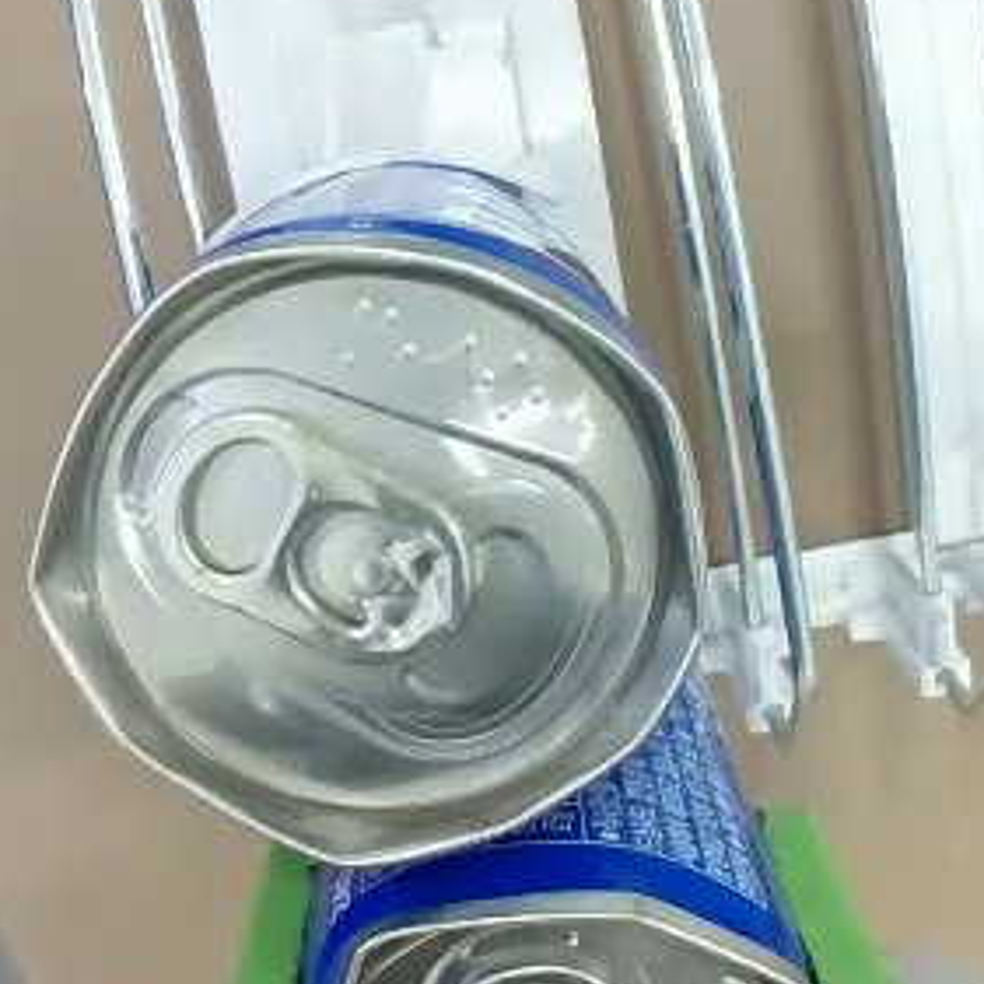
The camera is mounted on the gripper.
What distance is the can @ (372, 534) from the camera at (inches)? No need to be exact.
4 in
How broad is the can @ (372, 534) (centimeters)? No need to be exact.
5 cm
